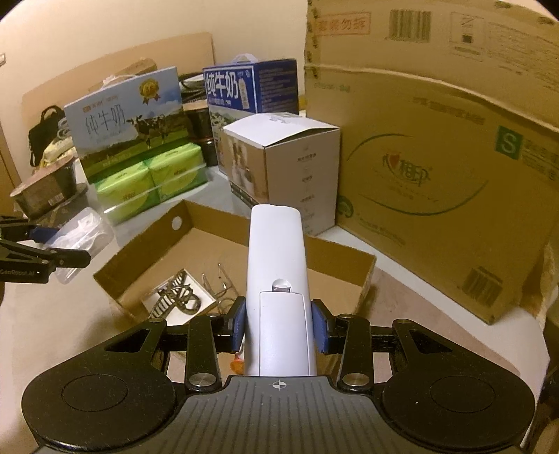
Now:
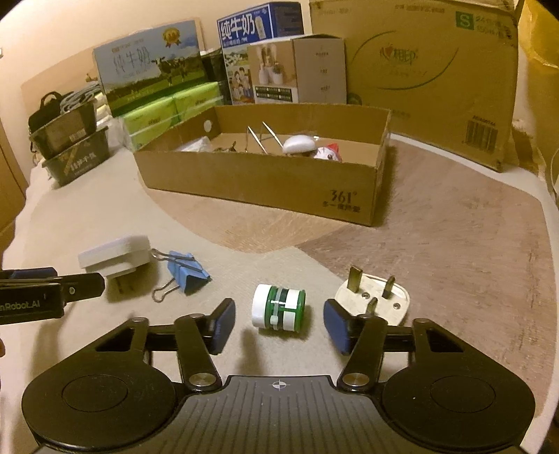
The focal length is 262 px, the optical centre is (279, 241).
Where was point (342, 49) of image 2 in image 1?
[337, 142]
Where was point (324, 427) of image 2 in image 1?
on the gripper
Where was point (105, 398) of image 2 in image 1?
on the gripper
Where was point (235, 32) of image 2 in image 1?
[219, 90]
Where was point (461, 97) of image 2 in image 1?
[471, 242]
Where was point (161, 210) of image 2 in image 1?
hidden
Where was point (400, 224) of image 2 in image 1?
hidden
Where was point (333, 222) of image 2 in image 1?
hidden
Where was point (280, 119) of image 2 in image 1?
hidden
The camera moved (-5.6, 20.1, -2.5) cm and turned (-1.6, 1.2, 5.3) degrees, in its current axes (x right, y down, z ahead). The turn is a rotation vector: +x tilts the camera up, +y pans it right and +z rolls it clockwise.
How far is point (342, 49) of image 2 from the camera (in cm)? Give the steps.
In image 1: (337, 142)
Lens distortion: too large to triangulate
Estimated depth ≈ 38.7 cm
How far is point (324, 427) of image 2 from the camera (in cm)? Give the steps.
In image 1: it moves with the camera, so can't triangulate
Estimated depth ≈ 4.2 cm
